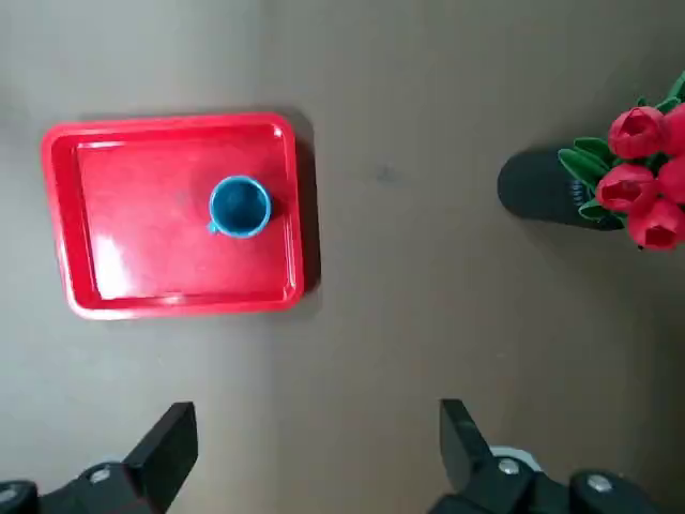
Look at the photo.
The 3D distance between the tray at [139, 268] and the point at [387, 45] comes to 463 millimeters.
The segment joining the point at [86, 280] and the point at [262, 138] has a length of 322 millimeters.
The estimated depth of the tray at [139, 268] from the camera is 592 millimeters.
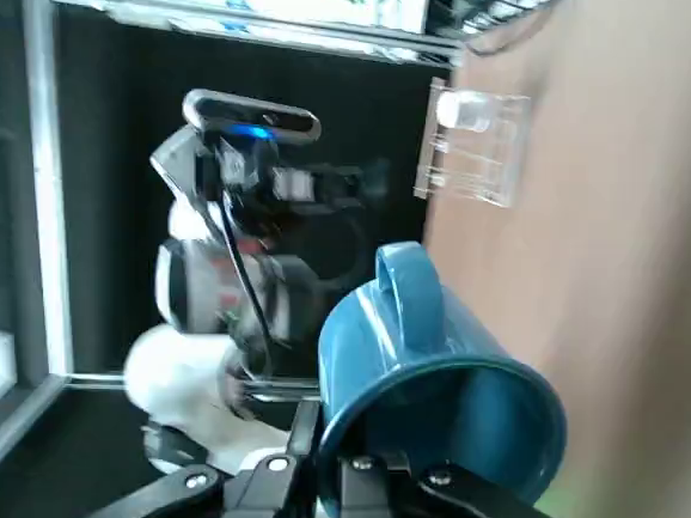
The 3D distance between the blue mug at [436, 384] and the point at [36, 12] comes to 1467 millimeters.
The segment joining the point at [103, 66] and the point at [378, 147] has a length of 801 millimeters.
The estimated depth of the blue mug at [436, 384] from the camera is 190 millimeters.
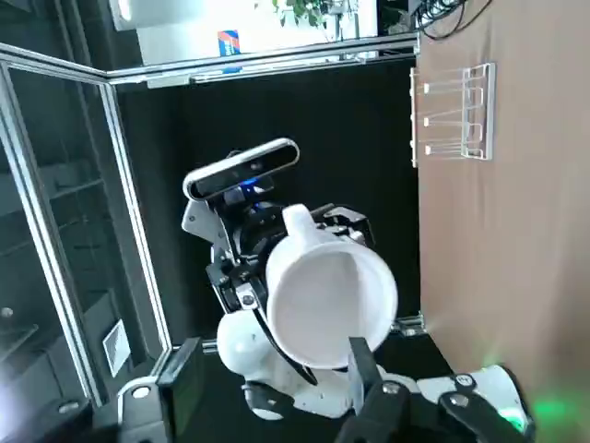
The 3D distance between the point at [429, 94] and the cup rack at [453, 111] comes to 191 millimeters.
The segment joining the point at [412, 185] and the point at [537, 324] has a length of 745 millimeters.
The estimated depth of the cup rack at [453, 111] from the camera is 1051 millimeters.
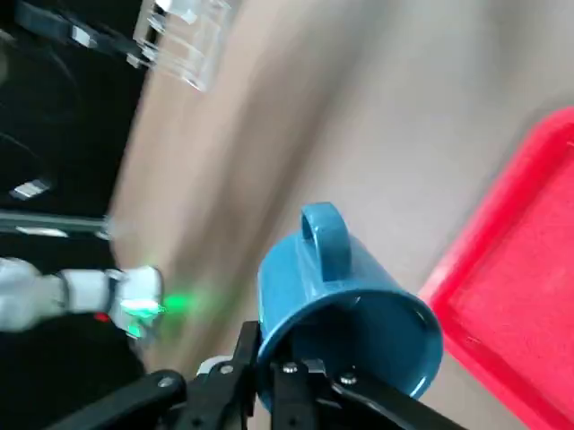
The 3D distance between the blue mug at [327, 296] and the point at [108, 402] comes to 71 millimeters.
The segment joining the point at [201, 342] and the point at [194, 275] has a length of 164 millimeters.
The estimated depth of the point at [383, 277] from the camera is 130 millimeters.
